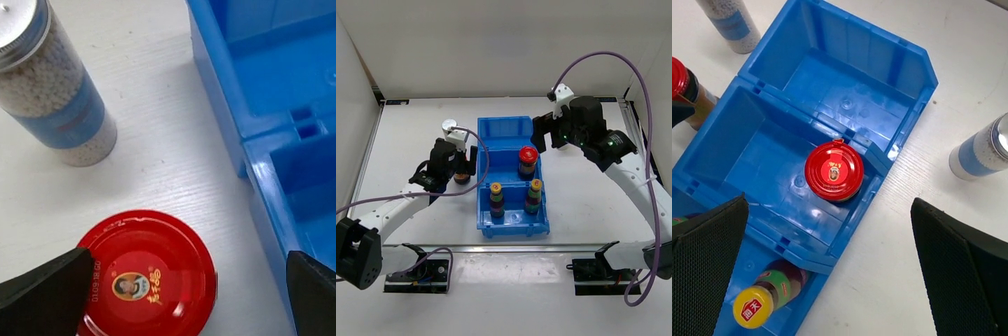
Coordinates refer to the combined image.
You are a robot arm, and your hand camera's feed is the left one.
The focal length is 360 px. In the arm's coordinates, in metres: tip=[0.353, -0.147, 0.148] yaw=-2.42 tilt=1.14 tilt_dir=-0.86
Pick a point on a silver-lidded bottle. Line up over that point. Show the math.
Silver-lidded bottle: pixel (24, 82)
Spot straight below the gripper: (186, 259)
Offset right in the image ≈ -0.088 m
Offset up in the image ≈ 0.096 m
Image right, in the arm's axes = (cos(yaw), sin(yaw)) = (cos(-2.42), sin(-2.42)) = (-0.751, -0.661)
Image up, in the arm's axes = (-sin(yaw), cos(yaw)) = (0.661, -0.751)
Move = offset right × image right + offset up × image up = -0.088 × (-0.751, -0.661) + 0.096 × (0.661, -0.751) = (0.130, -0.014) m
Goal = tip + move = (0.353, -0.147) + (0.130, -0.014) = (0.483, -0.161) m
Distance to move = √(0.130² + (-0.014)²) = 0.131 m
Already lined up (within 0.02 m)? 0.131 ≥ 0.02, so no
